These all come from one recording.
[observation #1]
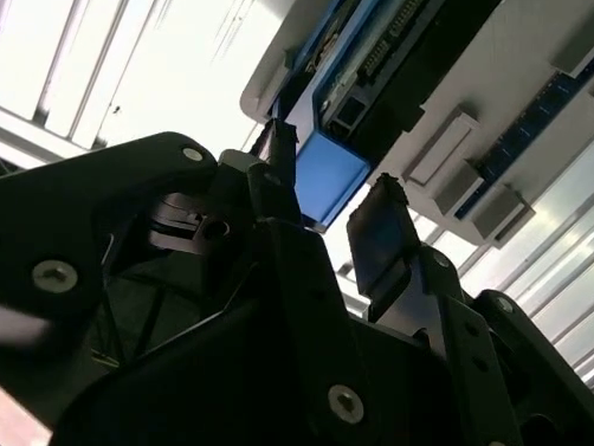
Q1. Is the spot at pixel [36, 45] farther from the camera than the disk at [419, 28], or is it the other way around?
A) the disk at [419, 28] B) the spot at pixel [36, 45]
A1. B)

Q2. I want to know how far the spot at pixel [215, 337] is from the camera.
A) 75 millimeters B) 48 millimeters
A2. A)

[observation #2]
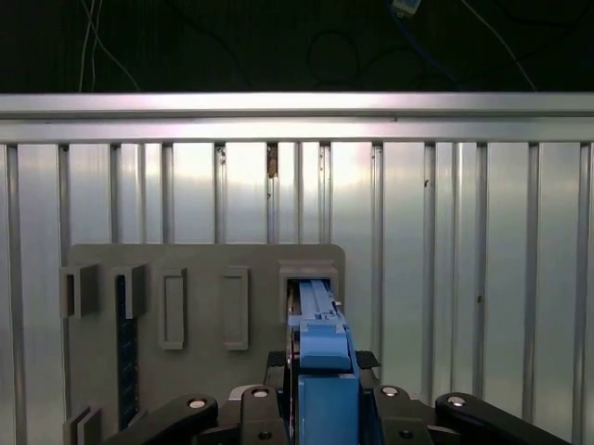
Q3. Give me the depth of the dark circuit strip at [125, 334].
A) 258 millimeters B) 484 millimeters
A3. A)

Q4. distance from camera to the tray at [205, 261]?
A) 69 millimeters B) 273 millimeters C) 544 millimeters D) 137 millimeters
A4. B)

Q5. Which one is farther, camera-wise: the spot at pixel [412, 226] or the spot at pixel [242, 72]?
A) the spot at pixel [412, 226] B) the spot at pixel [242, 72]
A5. B)

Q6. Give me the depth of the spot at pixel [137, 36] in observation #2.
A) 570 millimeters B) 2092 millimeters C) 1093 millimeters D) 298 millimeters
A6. C)

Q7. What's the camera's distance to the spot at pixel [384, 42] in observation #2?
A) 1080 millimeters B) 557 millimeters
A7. A)

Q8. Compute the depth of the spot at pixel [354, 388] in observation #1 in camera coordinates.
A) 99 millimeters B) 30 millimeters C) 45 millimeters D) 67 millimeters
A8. D)

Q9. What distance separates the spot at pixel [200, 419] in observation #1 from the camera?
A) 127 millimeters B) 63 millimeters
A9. B)

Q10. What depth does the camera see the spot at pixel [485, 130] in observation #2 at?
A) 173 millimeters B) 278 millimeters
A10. B)

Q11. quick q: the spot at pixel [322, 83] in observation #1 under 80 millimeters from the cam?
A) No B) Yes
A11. A)

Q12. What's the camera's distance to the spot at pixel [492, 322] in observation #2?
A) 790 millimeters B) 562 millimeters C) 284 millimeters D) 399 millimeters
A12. C)

